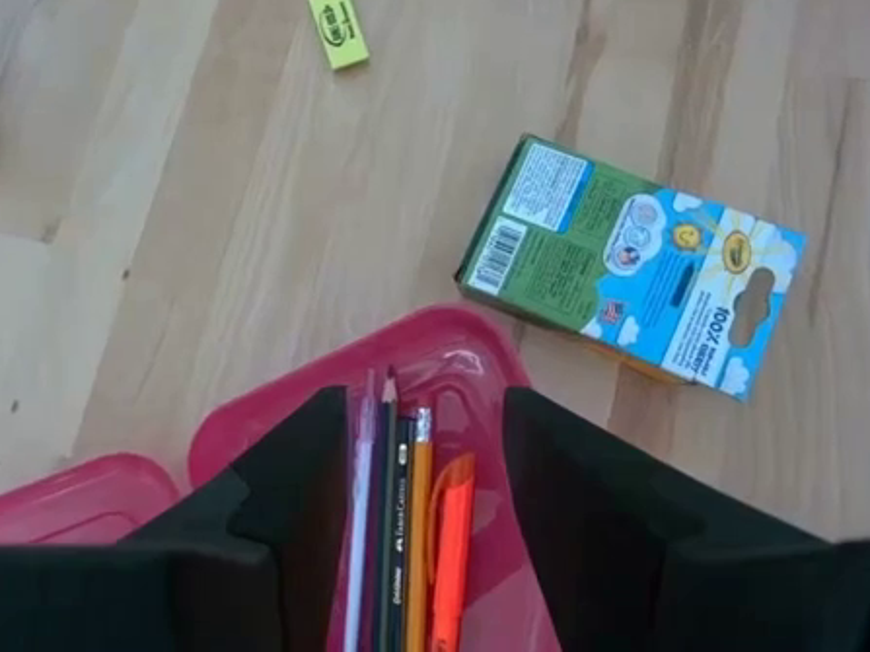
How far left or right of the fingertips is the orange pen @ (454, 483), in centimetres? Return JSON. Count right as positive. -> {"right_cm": 2.3}
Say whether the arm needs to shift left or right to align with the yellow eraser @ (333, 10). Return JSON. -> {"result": "left"}
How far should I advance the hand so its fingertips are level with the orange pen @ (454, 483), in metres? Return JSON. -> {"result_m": 0.117}
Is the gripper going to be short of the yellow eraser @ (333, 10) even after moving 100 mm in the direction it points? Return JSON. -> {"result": true}
